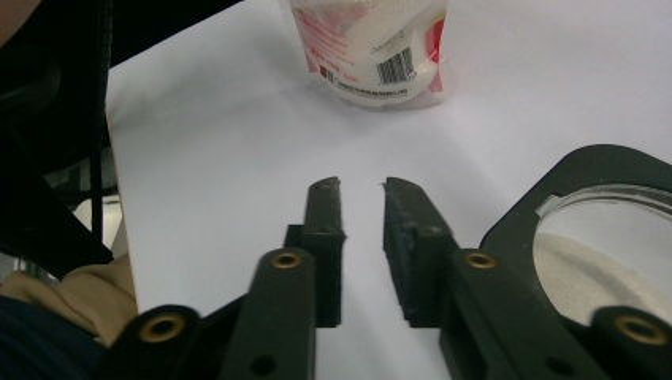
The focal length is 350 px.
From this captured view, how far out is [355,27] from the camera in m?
0.201

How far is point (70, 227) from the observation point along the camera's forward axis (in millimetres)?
366

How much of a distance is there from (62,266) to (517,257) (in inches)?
17.57

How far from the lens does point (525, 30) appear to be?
272mm

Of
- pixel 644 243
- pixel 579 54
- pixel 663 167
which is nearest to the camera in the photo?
pixel 663 167

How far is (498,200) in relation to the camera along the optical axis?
8.05 inches

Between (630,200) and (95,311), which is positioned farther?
(95,311)

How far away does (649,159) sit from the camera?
0.112 meters

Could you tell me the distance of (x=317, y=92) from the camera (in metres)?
0.292

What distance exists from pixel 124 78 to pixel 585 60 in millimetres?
441

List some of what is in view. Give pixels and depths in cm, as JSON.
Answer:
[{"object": "black dish", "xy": [591, 168], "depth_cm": 11.5}]

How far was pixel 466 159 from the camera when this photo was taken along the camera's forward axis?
0.737ft

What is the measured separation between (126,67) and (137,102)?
7.7 centimetres

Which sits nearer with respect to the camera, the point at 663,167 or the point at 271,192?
the point at 663,167

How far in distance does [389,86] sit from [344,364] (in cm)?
17.0

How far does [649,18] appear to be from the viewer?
249mm

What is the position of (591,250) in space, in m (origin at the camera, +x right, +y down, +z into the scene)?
(0.133, 0.032, 0.177)

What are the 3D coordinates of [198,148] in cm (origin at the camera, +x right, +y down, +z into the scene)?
(-11.6, -3.6, 29.3)
